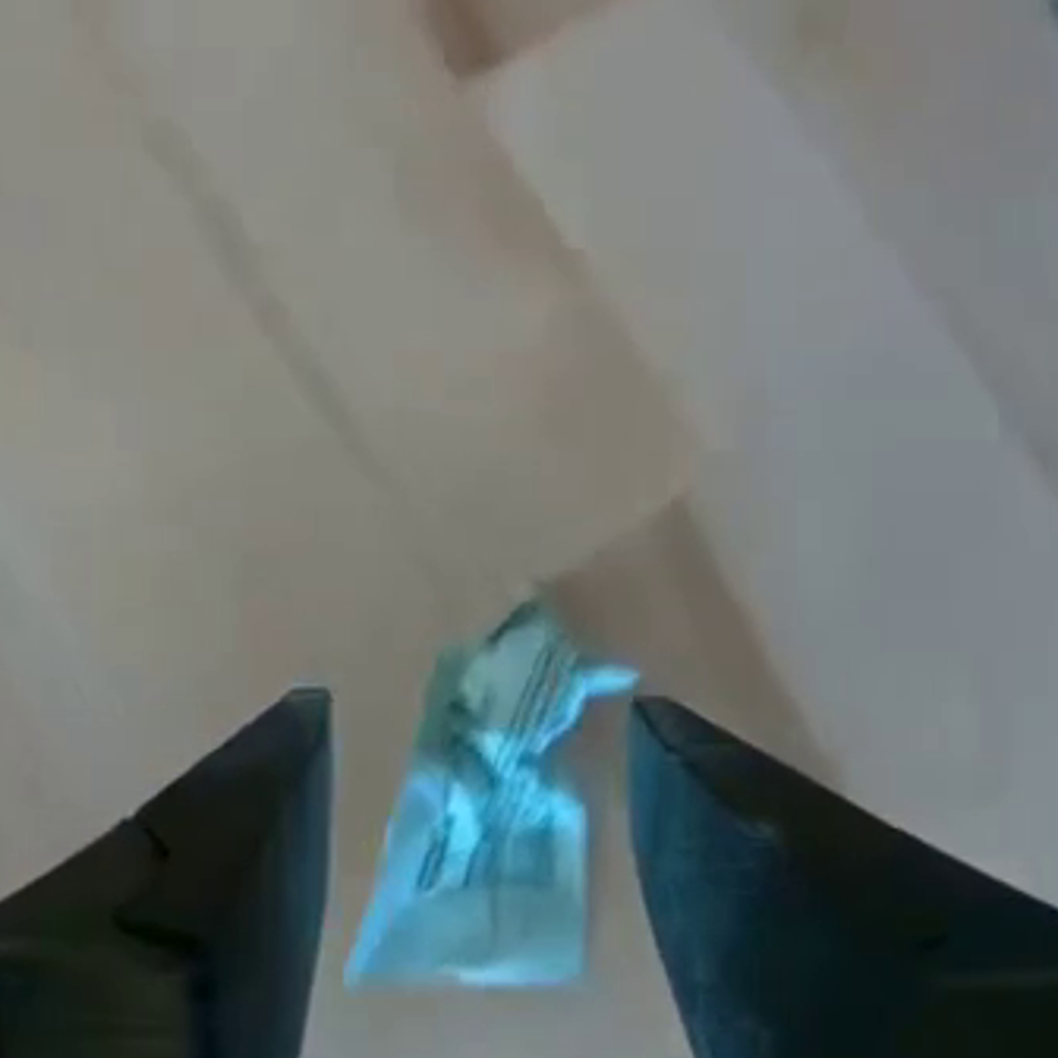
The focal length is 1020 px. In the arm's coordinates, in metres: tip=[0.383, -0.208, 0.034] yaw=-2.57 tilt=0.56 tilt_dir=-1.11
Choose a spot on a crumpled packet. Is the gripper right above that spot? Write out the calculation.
Crumpled packet: at (486, 823)
Spot straight below the gripper: (463, 759)
Gap right in the picture: about 0.003 m
Gap up in the picture: about -0.009 m
Picture right, in the arm's axes = (cos(yaw), sin(yaw)) = (cos(-2.57), sin(-2.57)) = (-0.841, -0.541)
Picture up, in the arm's axes = (-sin(yaw), cos(yaw)) = (0.541, -0.841)
Move = gap right * picture right + gap up * picture up = 0.003 * (-0.841, -0.541) + (-0.009) * (0.541, -0.841) = (-0.007, 0.006) m
New position = tip + move = (0.383, -0.208) + (-0.007, 0.006) = (0.376, -0.202) m
Length of the move = sqrt((-0.007)^2 + 0.006^2) = 0.009 m
Lined up (within 0.02 m)? 0.009 < 0.02, so yes
